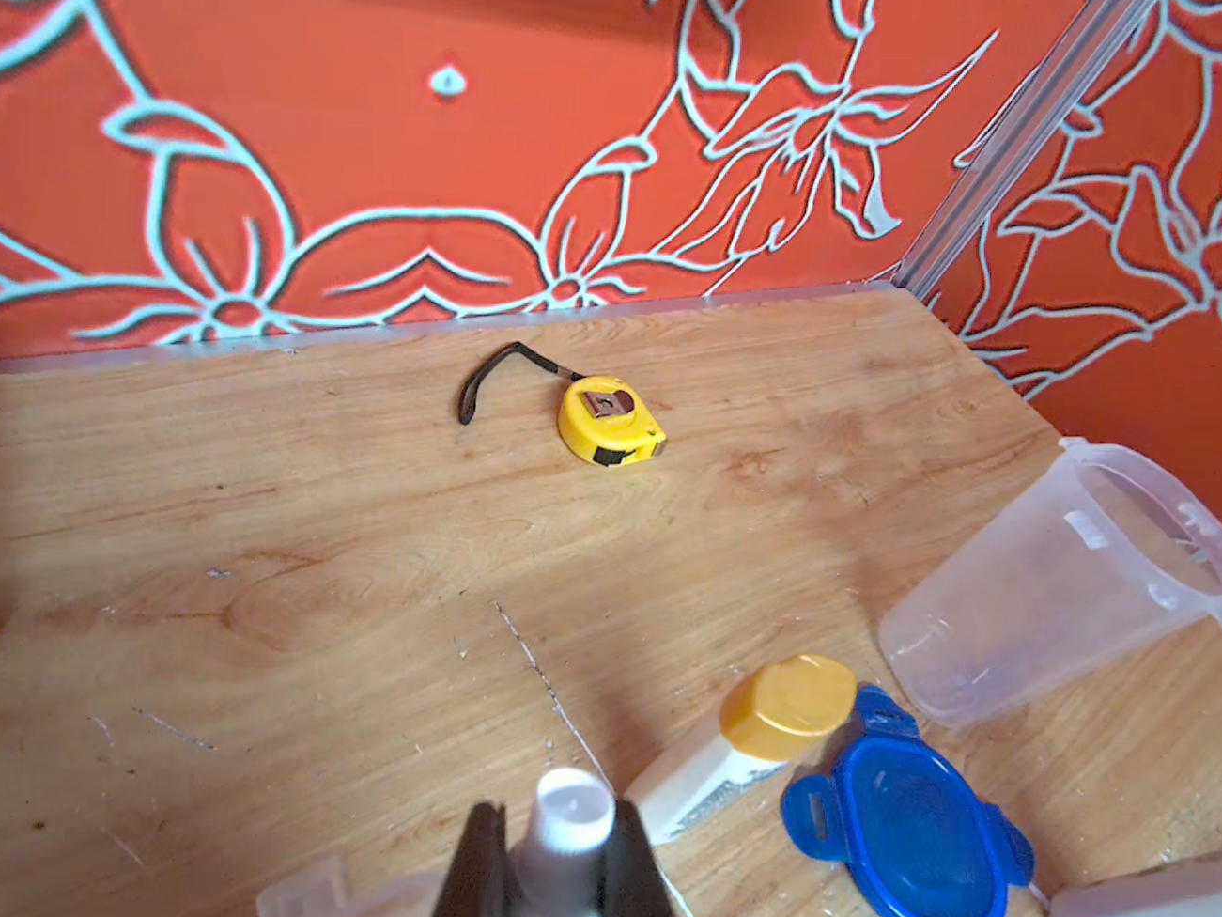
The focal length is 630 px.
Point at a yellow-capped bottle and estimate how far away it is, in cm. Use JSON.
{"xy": [780, 713], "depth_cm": 18.0}
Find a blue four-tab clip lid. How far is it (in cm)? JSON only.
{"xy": [892, 815], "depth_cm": 29.4}
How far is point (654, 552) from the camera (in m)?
0.36
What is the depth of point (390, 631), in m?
0.28
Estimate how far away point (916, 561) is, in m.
0.42
